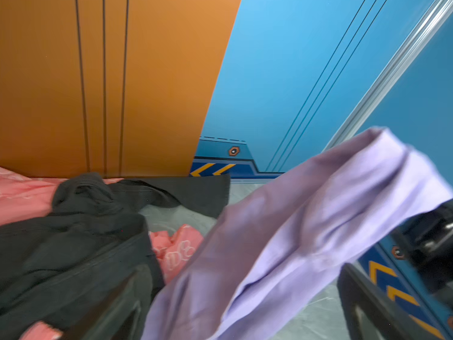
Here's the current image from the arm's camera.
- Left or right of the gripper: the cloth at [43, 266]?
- Easy: left.
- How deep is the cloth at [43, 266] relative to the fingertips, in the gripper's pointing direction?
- Looks like 0.149 m.
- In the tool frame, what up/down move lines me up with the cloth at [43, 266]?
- The gripper should go 0.185 m down.
